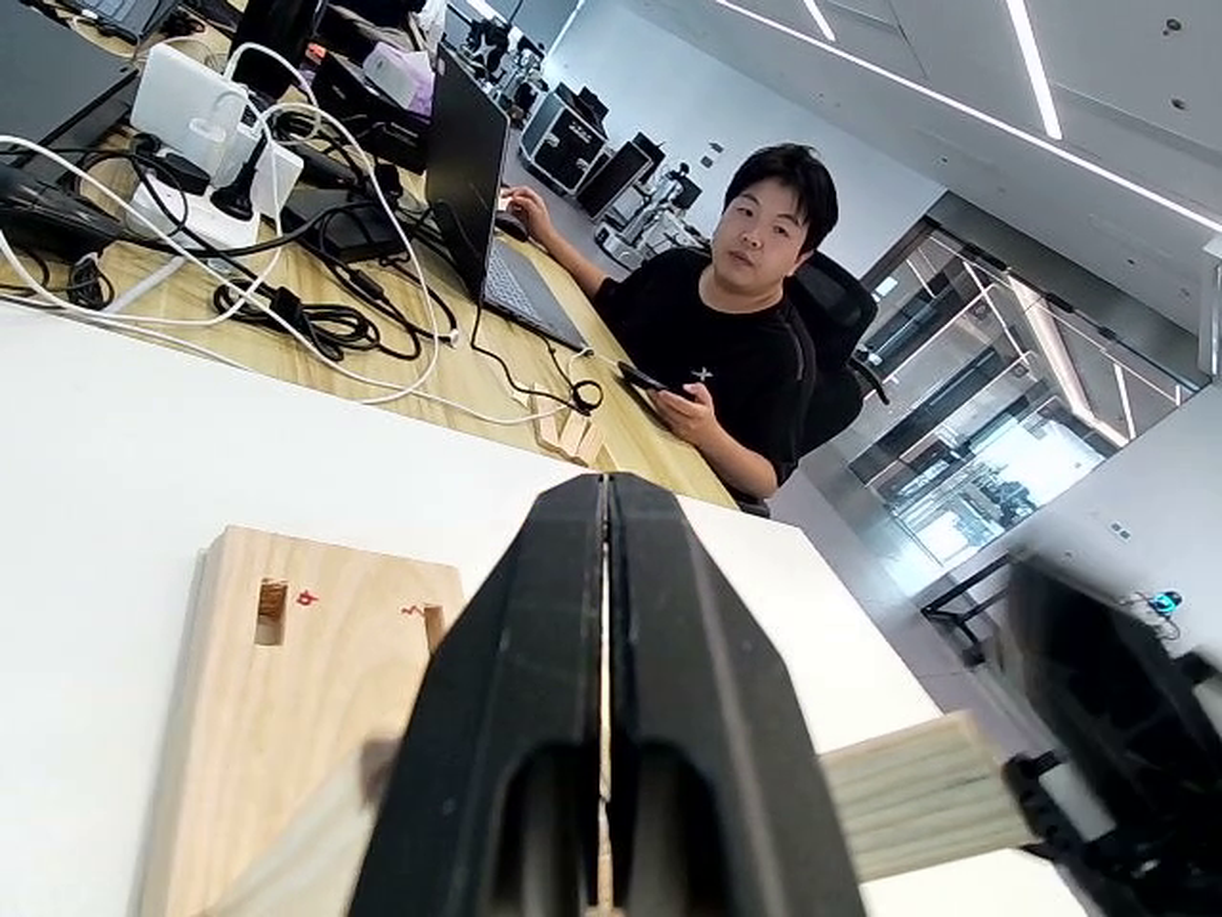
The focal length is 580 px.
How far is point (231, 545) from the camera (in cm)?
29.0
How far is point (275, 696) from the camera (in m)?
0.256
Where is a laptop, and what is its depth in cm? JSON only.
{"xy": [464, 218], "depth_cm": 84.6}
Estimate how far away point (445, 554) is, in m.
0.421
